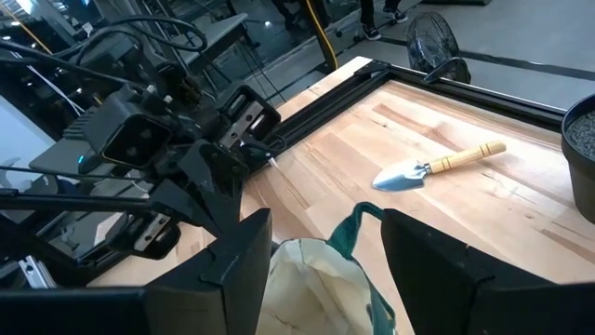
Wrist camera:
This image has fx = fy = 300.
Q1. Taking depth into account, what's the distance between the point at [17, 93] and the point at [498, 145]? Answer in cm. Format: JSON
A1. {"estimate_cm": 376.1}

Q2. How far is the point at [494, 231] from me, looking through this camera? Answer in cm. Format: JSON
A2. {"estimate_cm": 33.0}

Q3. Can you see whether the point at [17, 93] or the point at [285, 131] is farther from the camera? Format: JSON
A3. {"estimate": "point at [17, 93]"}

Q4. Is the distance from the camera to the point at [330, 87] smaller than the distance from the camera to the point at [409, 104]? Format: JSON
A4. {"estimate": false}

Q5. What's the distance from my viewpoint to the point at [498, 145]? Answer in cm. Format: JSON
A5. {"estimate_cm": 38.5}

